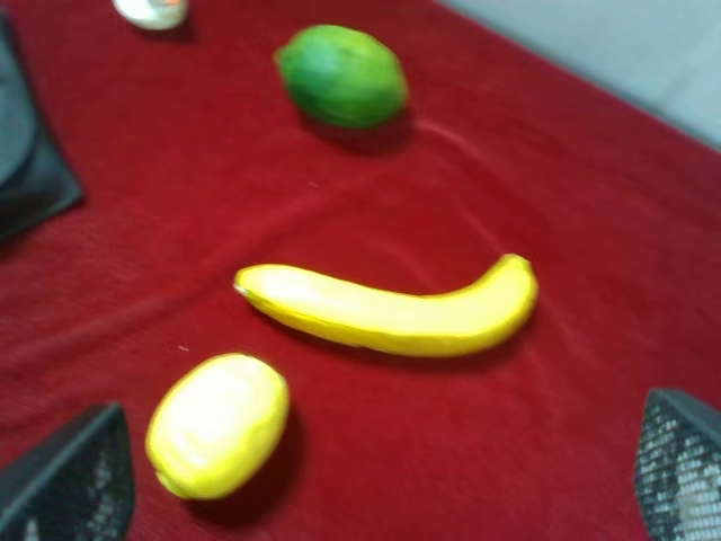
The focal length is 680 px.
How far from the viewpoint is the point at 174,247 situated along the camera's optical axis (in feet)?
1.455

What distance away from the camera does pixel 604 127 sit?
1.744 feet

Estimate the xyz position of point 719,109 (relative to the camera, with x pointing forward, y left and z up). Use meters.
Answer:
(0.539, -0.284, 0.130)

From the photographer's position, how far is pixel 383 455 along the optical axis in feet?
1.348

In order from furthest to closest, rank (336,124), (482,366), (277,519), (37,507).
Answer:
(336,124) → (482,366) → (277,519) → (37,507)

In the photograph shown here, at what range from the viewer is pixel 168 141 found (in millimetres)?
474

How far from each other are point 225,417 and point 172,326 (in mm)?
96

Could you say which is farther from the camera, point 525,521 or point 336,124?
point 336,124

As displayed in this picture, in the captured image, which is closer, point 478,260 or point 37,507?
point 37,507

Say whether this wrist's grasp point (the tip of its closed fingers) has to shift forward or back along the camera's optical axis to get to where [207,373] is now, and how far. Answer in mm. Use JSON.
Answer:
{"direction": "forward", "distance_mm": 246}

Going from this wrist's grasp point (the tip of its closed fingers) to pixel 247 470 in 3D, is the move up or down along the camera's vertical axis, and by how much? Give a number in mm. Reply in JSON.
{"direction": "down", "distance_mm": 71}

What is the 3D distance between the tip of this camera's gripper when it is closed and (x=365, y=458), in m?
0.300

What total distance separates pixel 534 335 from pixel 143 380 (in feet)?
0.826

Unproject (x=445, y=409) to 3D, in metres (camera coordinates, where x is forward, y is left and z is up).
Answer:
(0.427, -0.055, -0.084)

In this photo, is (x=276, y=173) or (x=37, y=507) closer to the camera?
(x=37, y=507)

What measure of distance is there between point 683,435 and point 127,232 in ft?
1.294

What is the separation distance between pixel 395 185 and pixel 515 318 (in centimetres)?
13.0

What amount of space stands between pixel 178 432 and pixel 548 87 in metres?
0.384

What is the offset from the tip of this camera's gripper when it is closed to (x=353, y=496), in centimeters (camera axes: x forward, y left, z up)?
(28.0, 0.8, -9.9)

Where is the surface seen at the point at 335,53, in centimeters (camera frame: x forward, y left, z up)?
(45.0, 1.5, 14.6)

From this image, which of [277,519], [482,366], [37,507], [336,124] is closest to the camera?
[37,507]

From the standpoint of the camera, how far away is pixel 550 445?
0.427m

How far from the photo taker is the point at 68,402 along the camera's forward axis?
398mm

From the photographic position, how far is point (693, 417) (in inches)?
4.27

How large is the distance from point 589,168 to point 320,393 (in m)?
0.268

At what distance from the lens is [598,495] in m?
0.418

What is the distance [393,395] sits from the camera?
1.399 ft
